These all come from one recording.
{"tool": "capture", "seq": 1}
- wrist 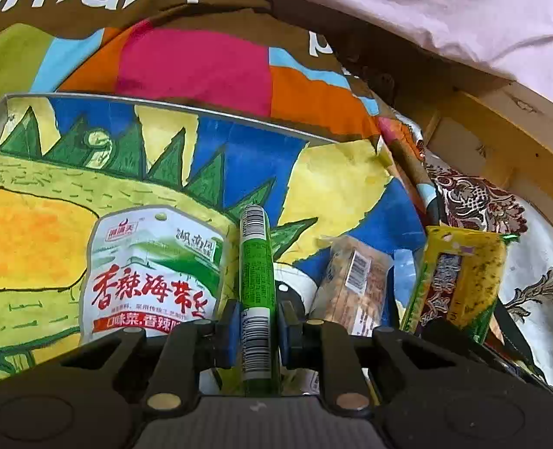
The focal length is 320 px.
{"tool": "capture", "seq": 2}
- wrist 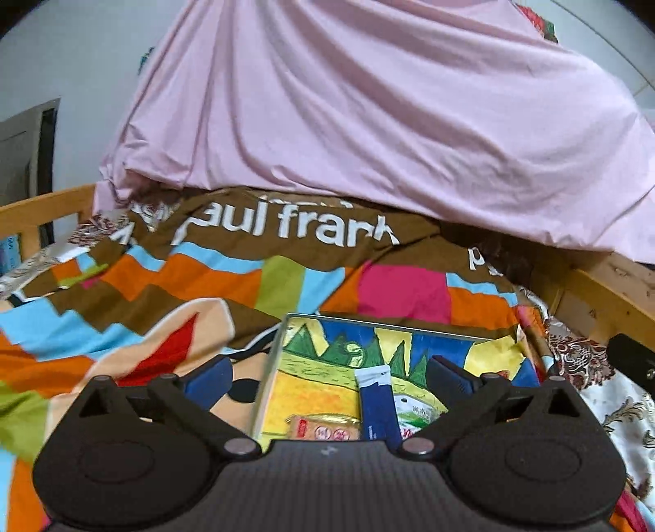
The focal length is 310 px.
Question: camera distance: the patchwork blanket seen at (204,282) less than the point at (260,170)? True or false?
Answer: true

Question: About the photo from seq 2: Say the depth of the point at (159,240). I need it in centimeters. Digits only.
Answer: 41.7

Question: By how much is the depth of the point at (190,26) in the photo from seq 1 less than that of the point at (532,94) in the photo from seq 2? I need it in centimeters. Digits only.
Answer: 14.0

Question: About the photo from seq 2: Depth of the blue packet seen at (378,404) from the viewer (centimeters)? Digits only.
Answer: 30.3

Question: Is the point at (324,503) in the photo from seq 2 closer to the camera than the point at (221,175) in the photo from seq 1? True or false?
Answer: true

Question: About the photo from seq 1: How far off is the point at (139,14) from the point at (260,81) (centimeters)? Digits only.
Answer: 14.0

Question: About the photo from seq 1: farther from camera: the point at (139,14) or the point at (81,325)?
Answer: point at (139,14)

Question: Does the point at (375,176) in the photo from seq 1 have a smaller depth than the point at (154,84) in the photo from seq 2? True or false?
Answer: true

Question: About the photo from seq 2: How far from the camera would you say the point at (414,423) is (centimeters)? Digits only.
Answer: 28.8

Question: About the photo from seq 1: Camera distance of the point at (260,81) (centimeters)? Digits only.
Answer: 28.8

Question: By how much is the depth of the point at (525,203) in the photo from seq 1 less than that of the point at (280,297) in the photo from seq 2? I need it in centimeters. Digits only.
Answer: 12.4

